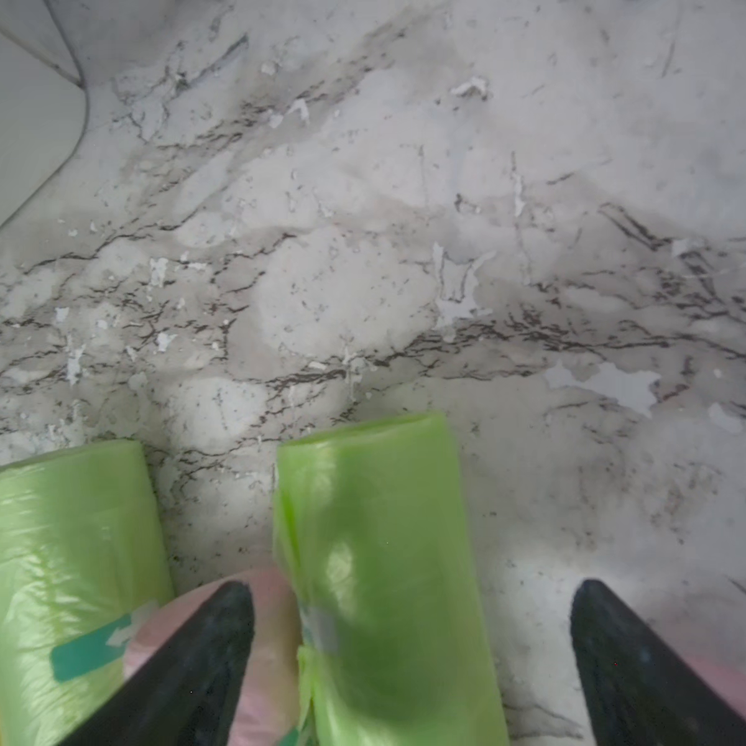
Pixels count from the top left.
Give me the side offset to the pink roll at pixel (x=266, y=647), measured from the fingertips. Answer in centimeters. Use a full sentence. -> For the fingers to line up with the pink roll at pixel (x=266, y=647), the hand should shift 3.9 cm to the left.
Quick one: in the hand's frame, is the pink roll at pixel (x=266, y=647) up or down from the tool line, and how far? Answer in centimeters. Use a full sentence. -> In the gripper frame, the vertical correction needed to align with the pink roll at pixel (x=266, y=647) is 3.2 cm down.
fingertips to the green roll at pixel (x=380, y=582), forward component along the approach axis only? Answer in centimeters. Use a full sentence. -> Moving straight along its axis, the tool tip reaches the level of the green roll at pixel (x=380, y=582) after 0.6 cm.
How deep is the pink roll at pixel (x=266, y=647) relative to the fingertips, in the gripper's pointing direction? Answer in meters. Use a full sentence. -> The pink roll at pixel (x=266, y=647) lies ahead of the gripper tips, along the gripper axis, by 0.011 m.
